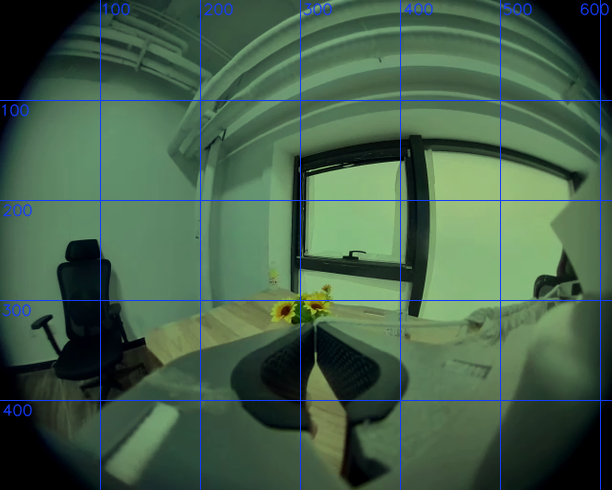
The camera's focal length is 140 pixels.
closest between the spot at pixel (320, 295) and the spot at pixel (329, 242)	the spot at pixel (320, 295)
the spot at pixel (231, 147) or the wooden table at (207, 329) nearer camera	the wooden table at (207, 329)
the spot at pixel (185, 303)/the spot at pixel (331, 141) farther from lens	the spot at pixel (185, 303)
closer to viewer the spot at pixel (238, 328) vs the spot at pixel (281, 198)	the spot at pixel (238, 328)
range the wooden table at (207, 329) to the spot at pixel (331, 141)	50.8 inches
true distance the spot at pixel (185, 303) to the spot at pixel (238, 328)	53.7 inches
